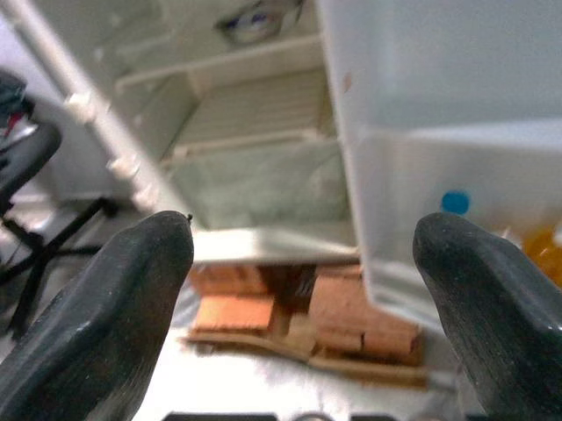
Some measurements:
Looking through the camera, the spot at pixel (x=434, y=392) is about 74.0 centimetres away.
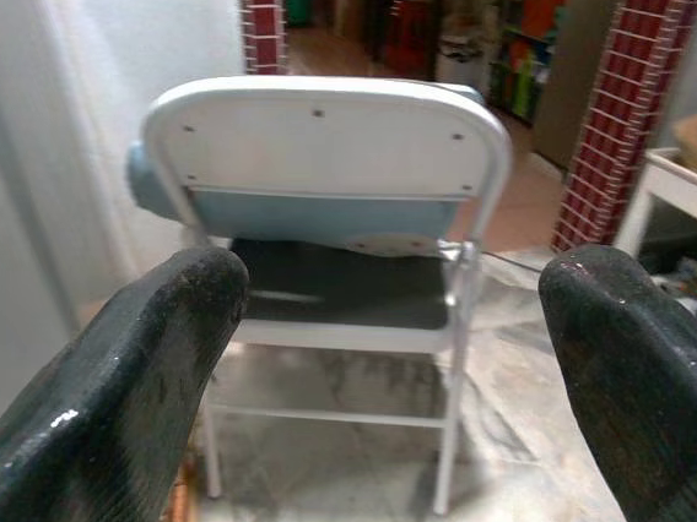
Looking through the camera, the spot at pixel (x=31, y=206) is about 57.5 centimetres away.
